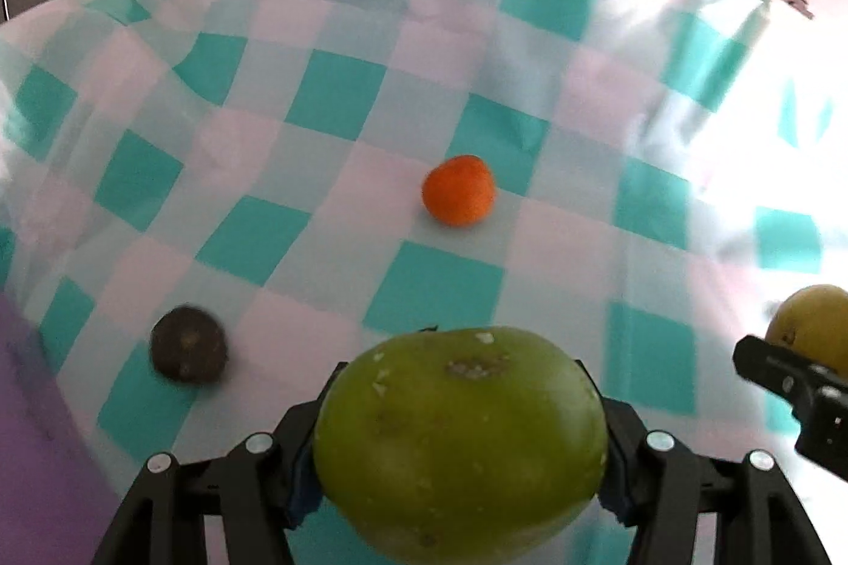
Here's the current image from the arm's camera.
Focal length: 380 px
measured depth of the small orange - 188 mm.
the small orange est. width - 40 mm.
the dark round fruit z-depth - 122 mm.
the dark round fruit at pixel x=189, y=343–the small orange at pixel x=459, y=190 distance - 147 mm.
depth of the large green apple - 61 mm.
